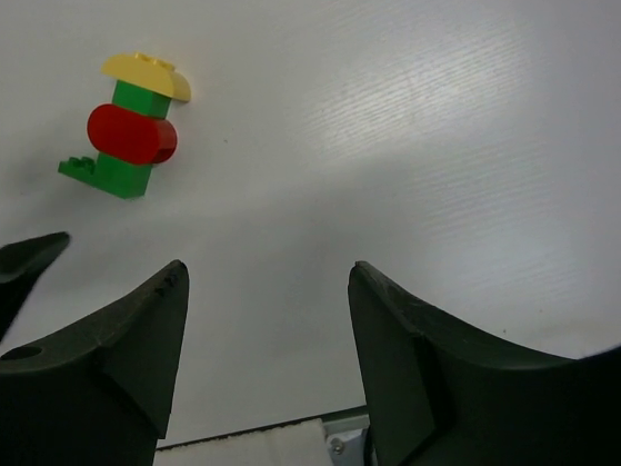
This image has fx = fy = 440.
<question>Splitting the photo down the middle, which half would be wrong to throw away if the red lego at 131,135 is needed, left or right? Answer in JSON.</question>
<answer>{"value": "left"}</answer>
<question>Sorting detections by x descending, would the yellow lego at 147,73 come before or after an object sitting exactly at the image centre? Answer in JSON.</question>
<answer>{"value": "after"}</answer>
